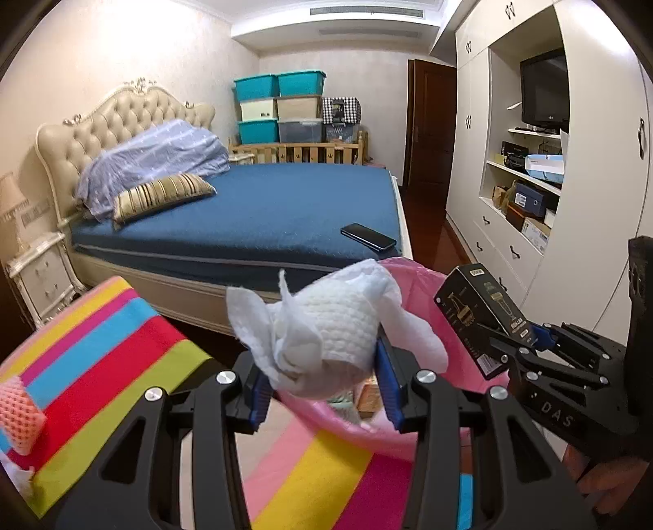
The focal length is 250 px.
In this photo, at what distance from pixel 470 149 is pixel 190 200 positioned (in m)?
2.21

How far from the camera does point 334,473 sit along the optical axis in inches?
5.21

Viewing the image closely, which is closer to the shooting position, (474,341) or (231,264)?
(474,341)

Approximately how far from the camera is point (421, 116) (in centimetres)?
295.8

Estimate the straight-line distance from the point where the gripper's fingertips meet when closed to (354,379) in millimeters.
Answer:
41

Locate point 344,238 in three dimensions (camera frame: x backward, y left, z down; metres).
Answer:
(-0.747, -0.052, -0.088)

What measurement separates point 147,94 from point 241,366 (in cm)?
254.7

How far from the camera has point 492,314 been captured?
14.2 centimetres

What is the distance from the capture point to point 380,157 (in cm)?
358.3

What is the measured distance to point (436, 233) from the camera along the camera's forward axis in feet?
7.98

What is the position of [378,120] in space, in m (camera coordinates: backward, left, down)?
(-3.295, -0.774, -2.223)

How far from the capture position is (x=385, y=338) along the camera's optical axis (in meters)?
0.10

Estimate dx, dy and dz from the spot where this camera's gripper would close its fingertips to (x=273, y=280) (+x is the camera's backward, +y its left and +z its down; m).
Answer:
(-0.637, 0.166, 0.003)

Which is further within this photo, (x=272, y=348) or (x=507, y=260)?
(x=507, y=260)

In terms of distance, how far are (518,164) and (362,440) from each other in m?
1.74

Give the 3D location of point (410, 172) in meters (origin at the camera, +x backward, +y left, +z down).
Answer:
(-3.427, -1.235, -1.418)

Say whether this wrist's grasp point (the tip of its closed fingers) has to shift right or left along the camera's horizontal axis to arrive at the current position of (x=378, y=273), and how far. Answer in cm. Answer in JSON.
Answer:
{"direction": "right", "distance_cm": 2.5}

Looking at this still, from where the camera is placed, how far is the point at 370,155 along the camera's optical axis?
3603 mm

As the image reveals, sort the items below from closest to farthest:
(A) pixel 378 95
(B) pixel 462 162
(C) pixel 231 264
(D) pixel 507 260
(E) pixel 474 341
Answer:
1. (E) pixel 474 341
2. (C) pixel 231 264
3. (D) pixel 507 260
4. (B) pixel 462 162
5. (A) pixel 378 95

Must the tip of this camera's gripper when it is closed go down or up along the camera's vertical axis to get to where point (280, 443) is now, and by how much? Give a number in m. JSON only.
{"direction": "down", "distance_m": 0.096}

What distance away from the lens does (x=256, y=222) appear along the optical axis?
859mm

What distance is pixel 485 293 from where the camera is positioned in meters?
0.15

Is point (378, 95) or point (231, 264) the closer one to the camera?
point (231, 264)

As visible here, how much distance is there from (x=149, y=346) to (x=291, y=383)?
23.2 centimetres

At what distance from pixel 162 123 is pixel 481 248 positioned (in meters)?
2.87

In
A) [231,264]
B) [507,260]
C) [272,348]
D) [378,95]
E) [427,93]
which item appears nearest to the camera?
[272,348]

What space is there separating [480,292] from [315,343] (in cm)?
13.2
